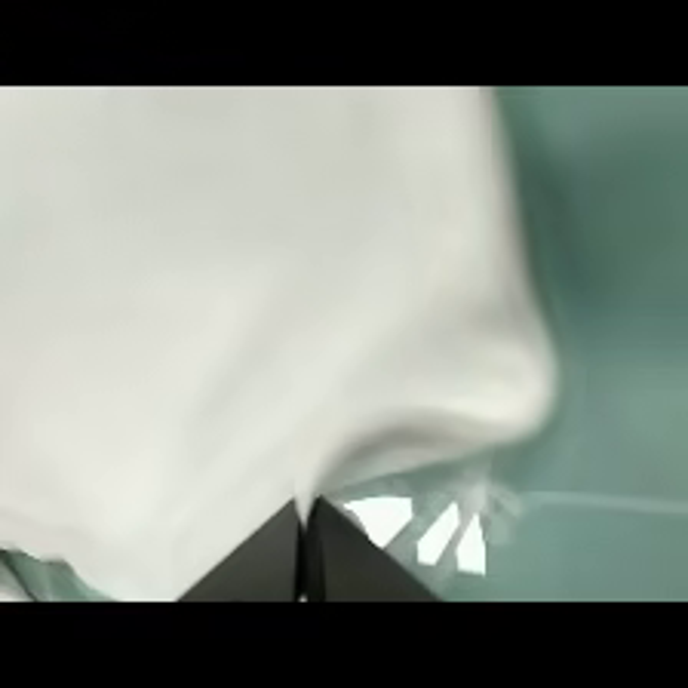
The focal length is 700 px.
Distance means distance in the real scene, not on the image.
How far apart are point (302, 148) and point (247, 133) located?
18 millimetres

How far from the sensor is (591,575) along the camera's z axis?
19.1cm

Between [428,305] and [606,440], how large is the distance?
0.054 m

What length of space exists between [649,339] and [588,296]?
0.050ft

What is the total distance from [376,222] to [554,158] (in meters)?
0.049

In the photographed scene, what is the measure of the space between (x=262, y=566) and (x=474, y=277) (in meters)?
0.084

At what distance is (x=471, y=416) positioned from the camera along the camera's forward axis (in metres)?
0.190

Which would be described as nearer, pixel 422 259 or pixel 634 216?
pixel 634 216

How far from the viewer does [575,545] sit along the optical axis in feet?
0.623

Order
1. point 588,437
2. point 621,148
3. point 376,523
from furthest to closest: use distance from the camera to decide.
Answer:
point 376,523
point 588,437
point 621,148

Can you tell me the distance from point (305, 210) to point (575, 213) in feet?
0.234

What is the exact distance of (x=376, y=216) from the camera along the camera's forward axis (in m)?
0.178

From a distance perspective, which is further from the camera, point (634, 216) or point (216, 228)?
point (216, 228)

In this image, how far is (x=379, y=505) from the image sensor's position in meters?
0.226

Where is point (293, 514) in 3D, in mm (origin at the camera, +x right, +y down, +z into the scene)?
(-1, 34, 181)

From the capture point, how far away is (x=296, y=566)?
0.523ft

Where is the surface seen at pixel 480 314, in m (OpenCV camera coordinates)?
(0.045, -0.017, 0.174)

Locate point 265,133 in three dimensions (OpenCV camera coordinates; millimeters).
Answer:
(-8, -65, 183)

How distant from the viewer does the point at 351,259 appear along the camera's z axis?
19.0 cm

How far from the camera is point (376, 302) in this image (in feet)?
0.631

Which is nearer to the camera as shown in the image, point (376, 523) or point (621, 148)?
point (621, 148)

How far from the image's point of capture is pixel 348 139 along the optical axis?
0.170 metres

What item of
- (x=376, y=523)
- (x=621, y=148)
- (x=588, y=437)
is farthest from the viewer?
(x=376, y=523)
